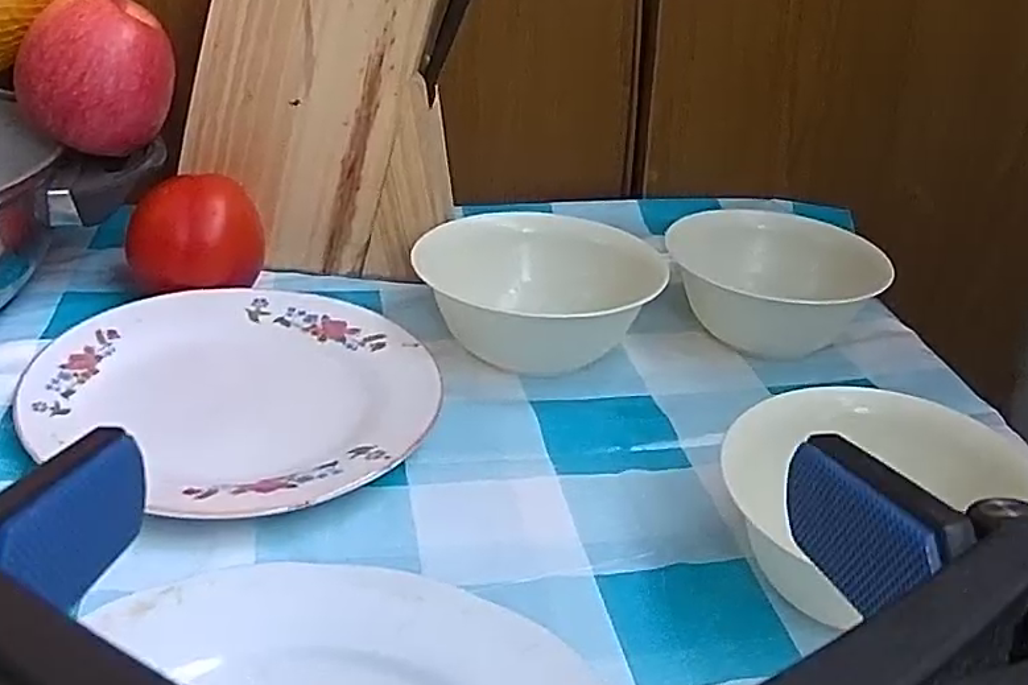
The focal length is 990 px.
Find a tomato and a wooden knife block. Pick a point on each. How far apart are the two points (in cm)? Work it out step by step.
Tomato: pixel (195, 232), depth: about 46.1 cm
Wooden knife block: pixel (313, 108), depth: about 49.8 cm
Offset in the image plane: about 8.1 cm
Depth offset = 49.8 - 46.1 = 3.7 cm
Total distance = sqrt(offset in the image plane^2 + depth offset^2) = sqrt(8.1^2 + 3.7^2) = 8.9 cm
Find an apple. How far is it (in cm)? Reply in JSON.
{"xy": [94, 61], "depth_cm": 42.9}
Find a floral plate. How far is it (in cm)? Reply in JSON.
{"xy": [255, 400], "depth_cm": 39.9}
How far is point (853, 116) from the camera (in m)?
0.63
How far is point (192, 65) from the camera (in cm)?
56.3
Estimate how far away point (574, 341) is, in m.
0.42
